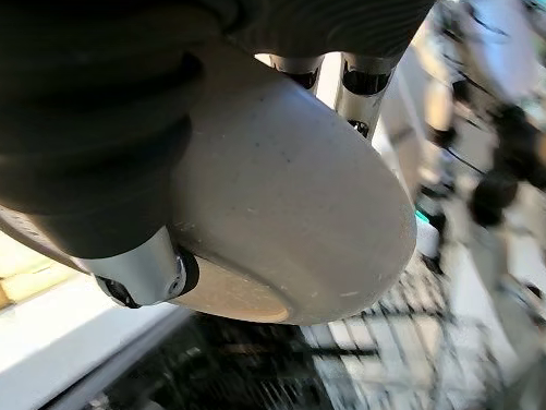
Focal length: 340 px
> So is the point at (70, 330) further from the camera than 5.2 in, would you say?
Yes
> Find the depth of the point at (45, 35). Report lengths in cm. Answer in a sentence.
The range from the camera to the point at (45, 35) is 4.5 cm.
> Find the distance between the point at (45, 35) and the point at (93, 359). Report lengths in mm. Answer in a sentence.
The point at (45, 35) and the point at (93, 359) are 305 mm apart.
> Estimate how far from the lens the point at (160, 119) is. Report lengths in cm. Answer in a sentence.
The depth of the point at (160, 119) is 6.3 cm.
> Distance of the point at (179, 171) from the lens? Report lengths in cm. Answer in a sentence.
In this image, the depth of the point at (179, 171) is roughly 7.9 cm.
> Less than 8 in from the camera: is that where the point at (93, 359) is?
No
